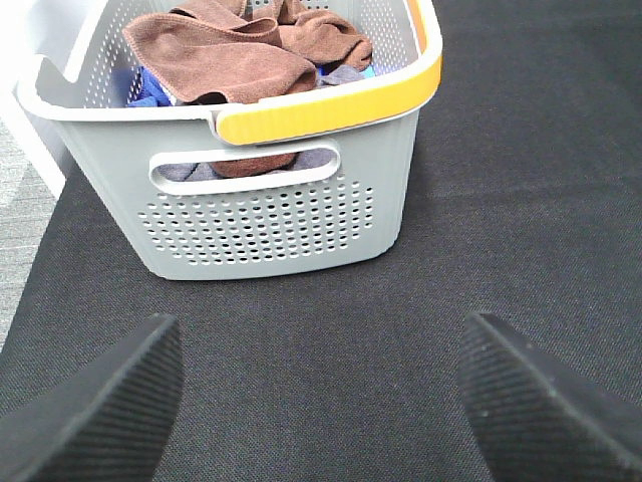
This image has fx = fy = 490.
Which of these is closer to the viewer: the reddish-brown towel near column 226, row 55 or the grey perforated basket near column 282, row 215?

The grey perforated basket.

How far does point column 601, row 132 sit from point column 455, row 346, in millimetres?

305 mm.

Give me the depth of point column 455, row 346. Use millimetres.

381 mm.

